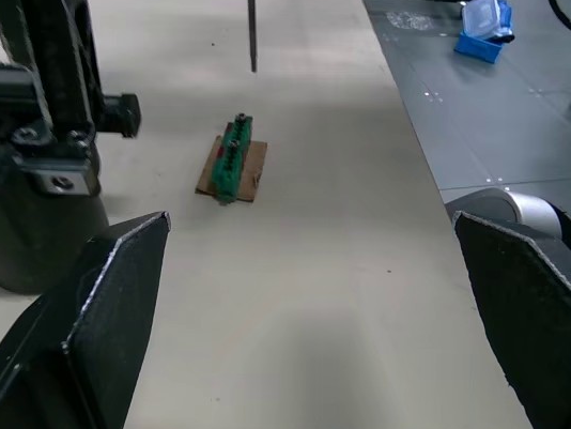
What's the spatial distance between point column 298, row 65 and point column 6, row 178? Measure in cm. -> 19.8 centimetres
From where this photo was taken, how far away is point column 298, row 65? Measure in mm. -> 265 millimetres
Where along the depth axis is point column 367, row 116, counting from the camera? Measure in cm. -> 23.7 centimetres
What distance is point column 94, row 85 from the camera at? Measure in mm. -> 118 millimetres
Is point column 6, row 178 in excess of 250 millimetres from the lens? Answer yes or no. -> No
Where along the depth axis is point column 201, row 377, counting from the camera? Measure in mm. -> 138 millimetres
